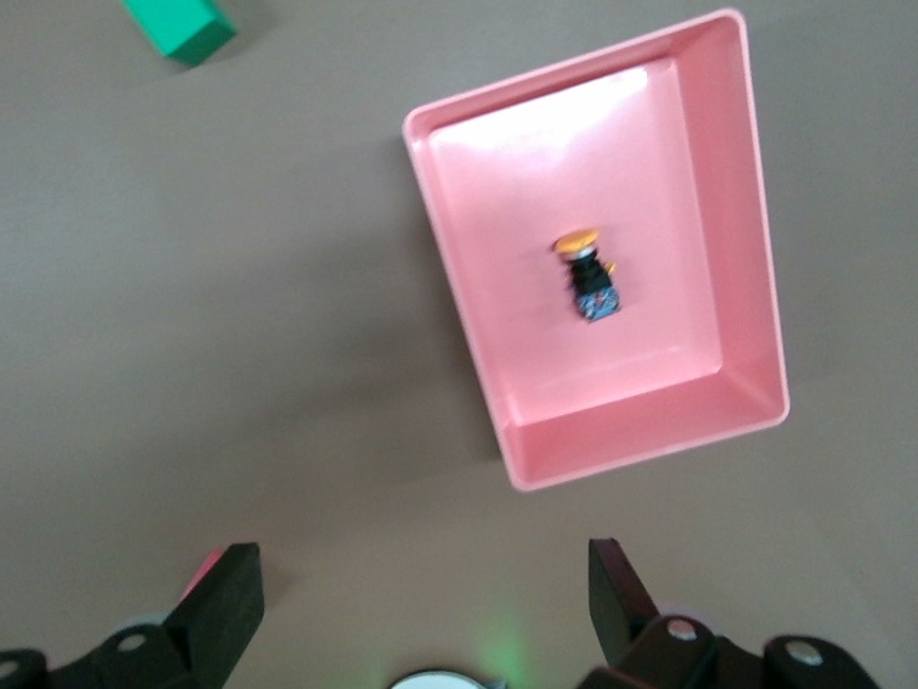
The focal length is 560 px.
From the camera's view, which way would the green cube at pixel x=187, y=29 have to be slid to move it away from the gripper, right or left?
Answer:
left
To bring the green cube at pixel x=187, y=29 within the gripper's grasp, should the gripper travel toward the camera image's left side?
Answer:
yes
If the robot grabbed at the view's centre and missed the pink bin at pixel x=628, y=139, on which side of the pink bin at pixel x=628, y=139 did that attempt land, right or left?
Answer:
left
